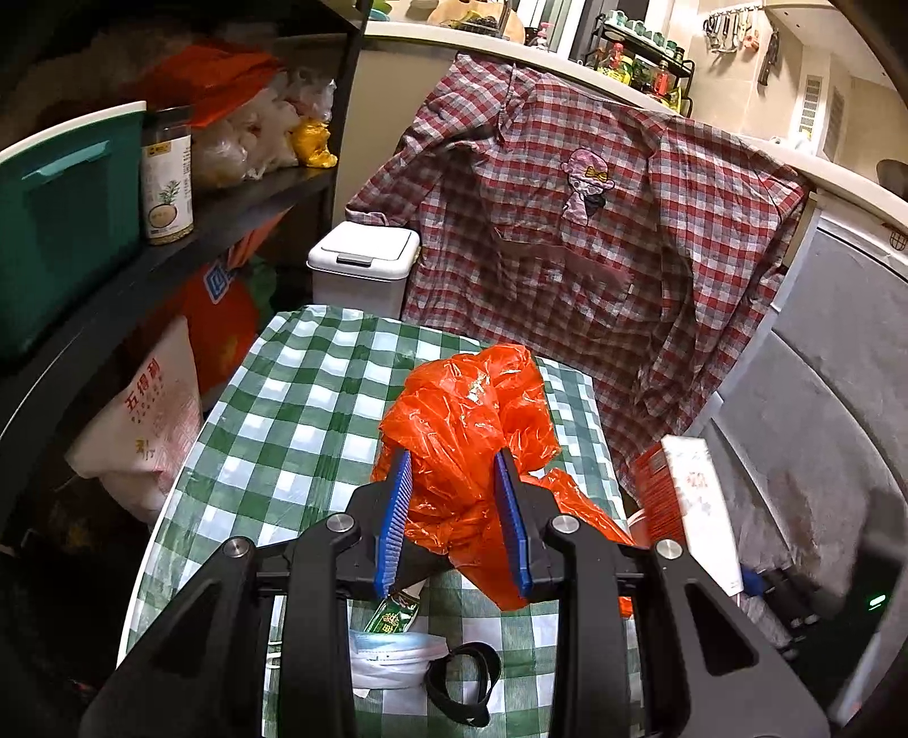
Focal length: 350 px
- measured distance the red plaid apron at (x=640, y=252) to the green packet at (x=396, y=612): 26.8 inches
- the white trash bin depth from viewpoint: 23.0 inches
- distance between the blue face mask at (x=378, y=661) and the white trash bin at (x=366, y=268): 22.4 inches
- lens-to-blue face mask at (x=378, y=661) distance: 6.5 inches
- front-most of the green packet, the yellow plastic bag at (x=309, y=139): the green packet
